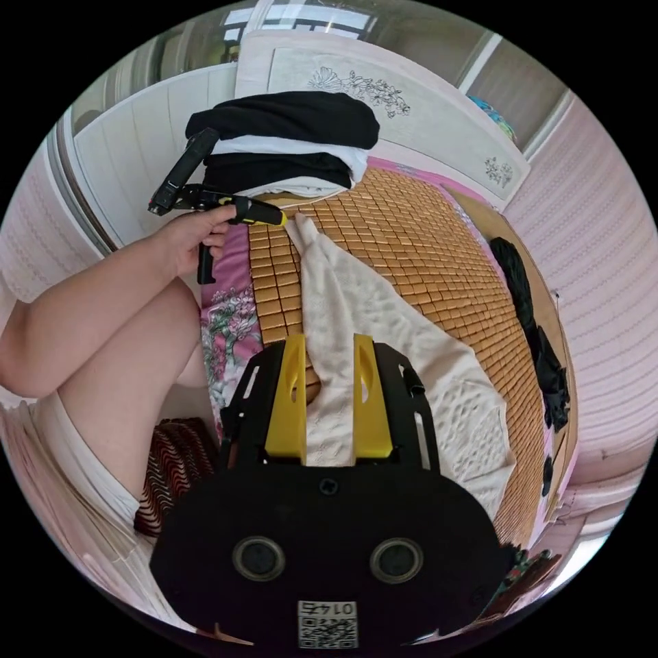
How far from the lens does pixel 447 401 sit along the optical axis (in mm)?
323

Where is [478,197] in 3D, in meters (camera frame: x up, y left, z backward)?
(1.010, -1.094, -0.931)

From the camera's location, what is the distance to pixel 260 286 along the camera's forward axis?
0.318 metres

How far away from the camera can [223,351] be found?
27.3 centimetres

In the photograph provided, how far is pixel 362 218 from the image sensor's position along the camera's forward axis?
0.451 m

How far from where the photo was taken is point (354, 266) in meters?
0.375

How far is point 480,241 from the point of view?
643 mm

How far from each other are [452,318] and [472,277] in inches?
9.36

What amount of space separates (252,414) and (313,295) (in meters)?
0.278

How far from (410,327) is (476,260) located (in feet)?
1.657

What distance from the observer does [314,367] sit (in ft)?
0.946

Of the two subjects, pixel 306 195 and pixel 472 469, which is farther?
pixel 306 195

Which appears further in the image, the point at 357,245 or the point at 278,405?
the point at 357,245

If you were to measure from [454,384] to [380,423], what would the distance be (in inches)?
14.45

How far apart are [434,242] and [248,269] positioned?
53.1 centimetres

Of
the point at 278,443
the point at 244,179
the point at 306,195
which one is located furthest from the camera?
the point at 306,195

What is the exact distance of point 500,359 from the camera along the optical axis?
413 mm

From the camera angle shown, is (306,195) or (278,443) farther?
(306,195)

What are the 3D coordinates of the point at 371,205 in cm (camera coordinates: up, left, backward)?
(38.2, -12.4, -48.6)

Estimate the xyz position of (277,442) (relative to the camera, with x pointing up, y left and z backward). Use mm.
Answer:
(-37, 18, -61)

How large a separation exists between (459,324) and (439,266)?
174 millimetres

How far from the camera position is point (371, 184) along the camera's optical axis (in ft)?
1.800

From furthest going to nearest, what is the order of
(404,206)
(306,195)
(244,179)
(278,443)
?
(404,206)
(306,195)
(244,179)
(278,443)
